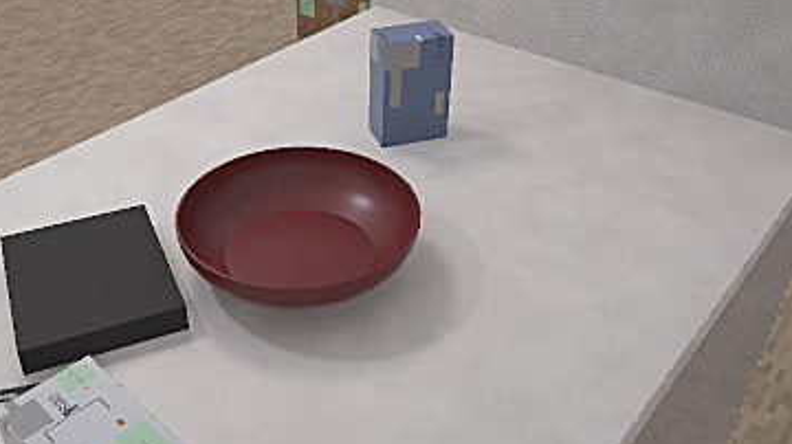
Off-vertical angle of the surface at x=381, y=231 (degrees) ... 58
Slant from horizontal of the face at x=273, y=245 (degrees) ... 0
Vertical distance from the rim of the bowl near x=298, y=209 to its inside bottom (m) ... 0.053
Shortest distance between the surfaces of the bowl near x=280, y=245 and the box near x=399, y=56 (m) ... 0.115
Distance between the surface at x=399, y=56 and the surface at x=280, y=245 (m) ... 0.271
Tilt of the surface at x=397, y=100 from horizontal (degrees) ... 90
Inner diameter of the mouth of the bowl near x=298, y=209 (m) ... 0.232
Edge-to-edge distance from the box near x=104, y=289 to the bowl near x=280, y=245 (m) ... 0.019
